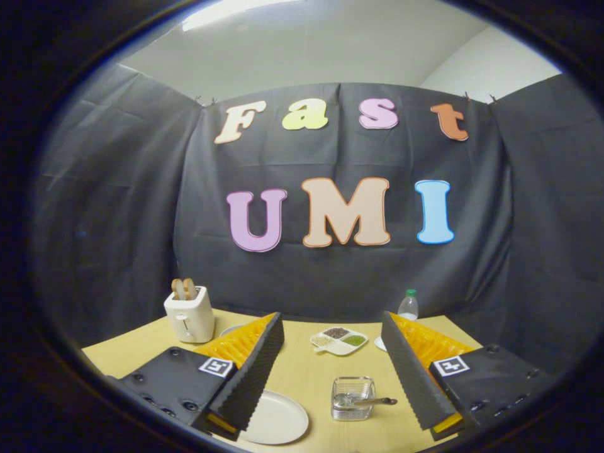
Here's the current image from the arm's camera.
camera-to-wooden table at [309, 377] distance (millimetres) = 396
closer to camera (point [181, 306] vs point [307, 294]) = point [181, 306]
camera depth of point [311, 85] (millimetres) = 910
direct distance point [311, 85]–the wooden table at [309, 377] (millimetres) = 1462
point [330, 142] distance to camera (millimetres) = 858
Distance (point [181, 306], point [336, 278]) (millimetres) = 604
distance from camera to point [336, 278] (millimetres) = 814
distance camera to point [487, 252] (millimetres) = 631
